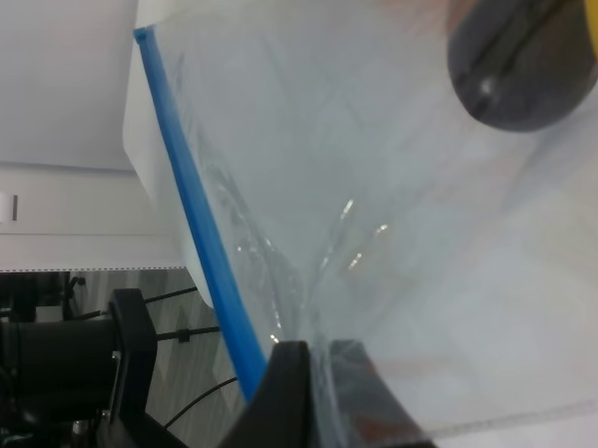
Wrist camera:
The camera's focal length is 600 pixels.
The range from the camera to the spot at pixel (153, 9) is seventy-five centimetres.
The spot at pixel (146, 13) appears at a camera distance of seventy-eight centimetres.
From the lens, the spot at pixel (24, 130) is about eighty-eight centimetres away.
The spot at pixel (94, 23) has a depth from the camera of eighty-three centimetres.
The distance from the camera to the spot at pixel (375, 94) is thirty-two centimetres.
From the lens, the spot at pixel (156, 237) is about one hundred fifty-five centimetres away.
